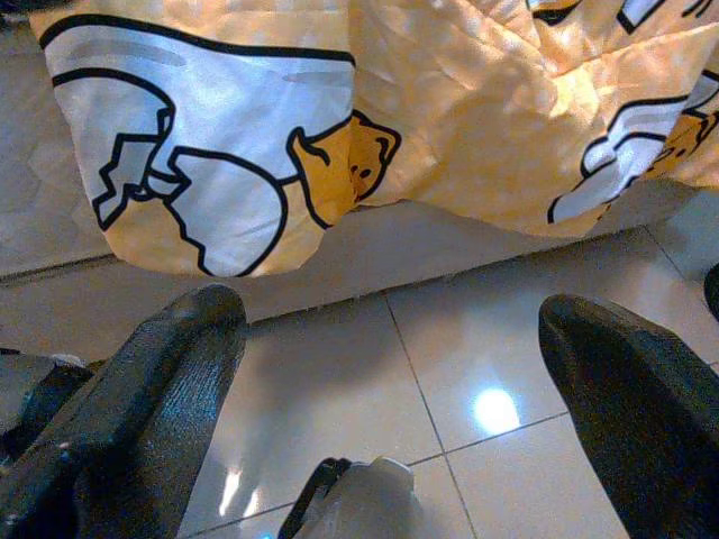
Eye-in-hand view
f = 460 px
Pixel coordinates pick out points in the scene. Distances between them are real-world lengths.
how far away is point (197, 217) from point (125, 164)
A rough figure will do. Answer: 6 centimetres.
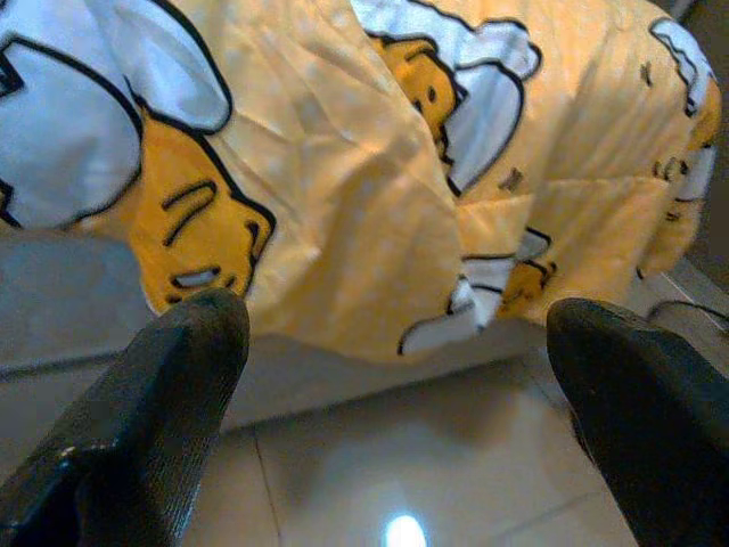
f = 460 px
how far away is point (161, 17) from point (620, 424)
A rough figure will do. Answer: 28 centimetres.
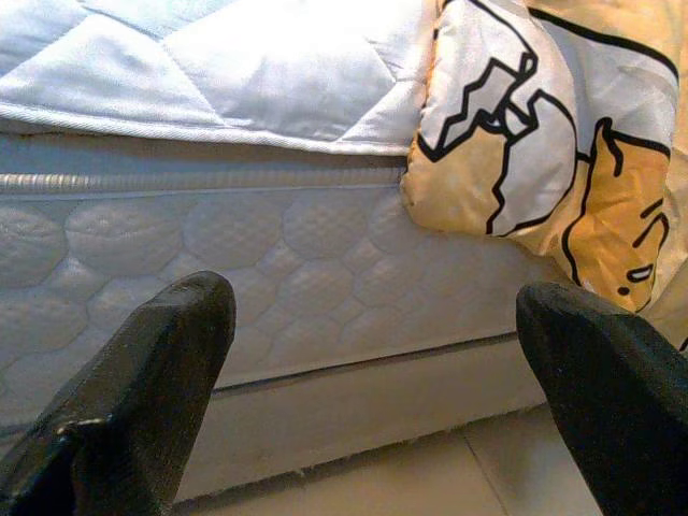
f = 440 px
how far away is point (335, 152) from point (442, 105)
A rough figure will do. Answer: 8 centimetres.
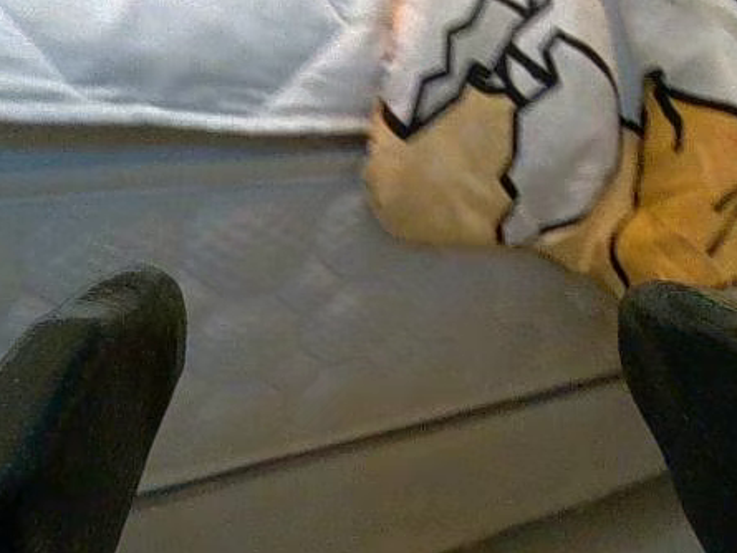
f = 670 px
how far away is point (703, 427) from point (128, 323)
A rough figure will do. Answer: 7 centimetres.
